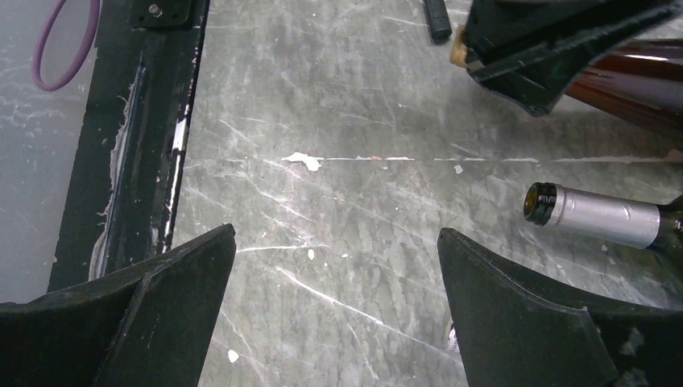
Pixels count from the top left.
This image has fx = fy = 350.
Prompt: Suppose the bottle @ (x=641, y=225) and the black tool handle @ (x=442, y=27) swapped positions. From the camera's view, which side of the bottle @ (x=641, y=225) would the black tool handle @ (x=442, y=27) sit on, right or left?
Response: Right

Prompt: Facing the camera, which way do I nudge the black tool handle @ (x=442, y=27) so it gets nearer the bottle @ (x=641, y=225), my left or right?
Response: Left

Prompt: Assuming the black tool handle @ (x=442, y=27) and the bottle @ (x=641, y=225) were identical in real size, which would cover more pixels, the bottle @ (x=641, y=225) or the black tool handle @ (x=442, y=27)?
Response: The bottle

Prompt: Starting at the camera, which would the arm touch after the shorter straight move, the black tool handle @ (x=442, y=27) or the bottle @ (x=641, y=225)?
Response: The bottle

